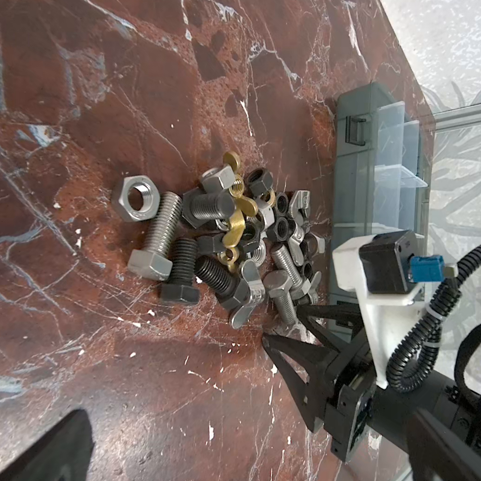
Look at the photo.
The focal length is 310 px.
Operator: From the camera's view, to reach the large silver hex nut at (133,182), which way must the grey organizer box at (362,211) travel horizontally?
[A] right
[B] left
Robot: [B] left
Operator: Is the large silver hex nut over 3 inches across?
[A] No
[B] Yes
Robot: [A] No
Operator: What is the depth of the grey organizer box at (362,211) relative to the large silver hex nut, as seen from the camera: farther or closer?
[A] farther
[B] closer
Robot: [A] farther
